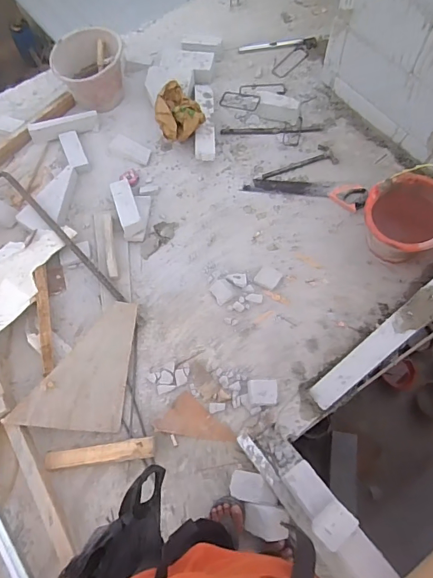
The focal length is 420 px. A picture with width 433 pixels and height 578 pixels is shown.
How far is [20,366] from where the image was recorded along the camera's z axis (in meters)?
1.374

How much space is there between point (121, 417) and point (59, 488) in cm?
25.2

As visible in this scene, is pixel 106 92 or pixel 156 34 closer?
pixel 106 92

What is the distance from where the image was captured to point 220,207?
5.145ft

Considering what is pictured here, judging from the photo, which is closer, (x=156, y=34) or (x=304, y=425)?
(x=304, y=425)

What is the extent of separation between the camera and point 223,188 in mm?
1599

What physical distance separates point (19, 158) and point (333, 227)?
1254mm

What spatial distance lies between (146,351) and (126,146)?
851 mm

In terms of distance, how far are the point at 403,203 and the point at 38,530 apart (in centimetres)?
149.2

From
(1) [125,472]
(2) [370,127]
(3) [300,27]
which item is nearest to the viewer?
(1) [125,472]

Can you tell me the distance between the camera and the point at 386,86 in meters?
1.497

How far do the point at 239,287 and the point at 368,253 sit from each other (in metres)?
0.467

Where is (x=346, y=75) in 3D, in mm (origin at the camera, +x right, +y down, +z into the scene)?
(499, -821, 1611)

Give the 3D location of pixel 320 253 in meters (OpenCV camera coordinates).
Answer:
(0.364, -0.123, 1.468)

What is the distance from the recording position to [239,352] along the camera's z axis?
1348 mm

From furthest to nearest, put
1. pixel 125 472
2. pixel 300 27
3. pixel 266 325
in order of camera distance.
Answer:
pixel 300 27
pixel 266 325
pixel 125 472

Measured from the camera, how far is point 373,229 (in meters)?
1.306

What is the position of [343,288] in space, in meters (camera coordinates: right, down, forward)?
(0.421, -0.001, 1.389)

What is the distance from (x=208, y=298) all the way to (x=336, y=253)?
0.474 m

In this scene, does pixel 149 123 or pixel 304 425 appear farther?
pixel 149 123

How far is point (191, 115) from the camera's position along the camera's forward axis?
1547mm

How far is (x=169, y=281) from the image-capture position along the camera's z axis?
147.3 centimetres

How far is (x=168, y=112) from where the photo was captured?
1548mm
